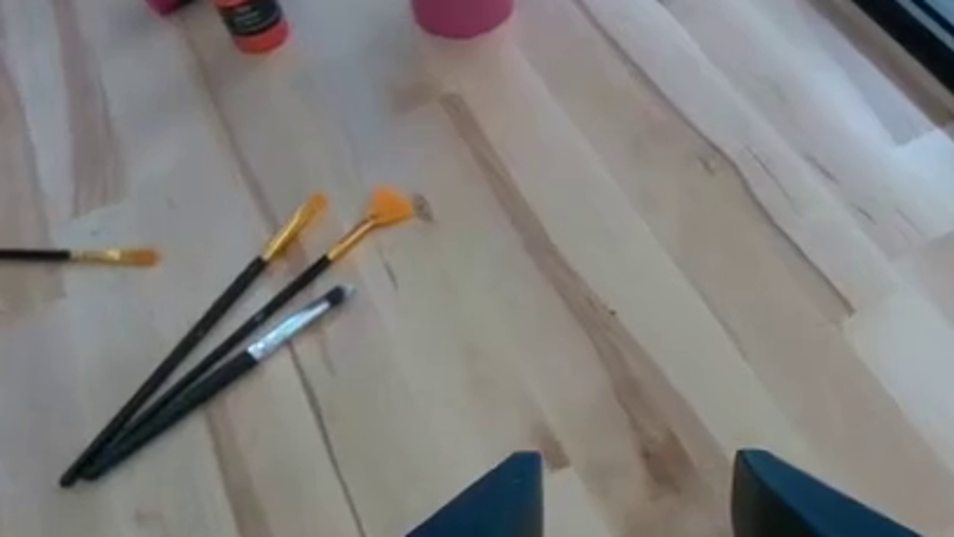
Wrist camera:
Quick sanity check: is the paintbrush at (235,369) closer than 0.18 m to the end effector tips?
no

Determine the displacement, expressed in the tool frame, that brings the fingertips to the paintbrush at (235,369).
left: 0.164 m; down: 0.066 m; forward: 0.217 m

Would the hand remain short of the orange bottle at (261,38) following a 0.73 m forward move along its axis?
no

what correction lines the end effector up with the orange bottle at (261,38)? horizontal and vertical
left: 0.194 m; up: 0.075 m

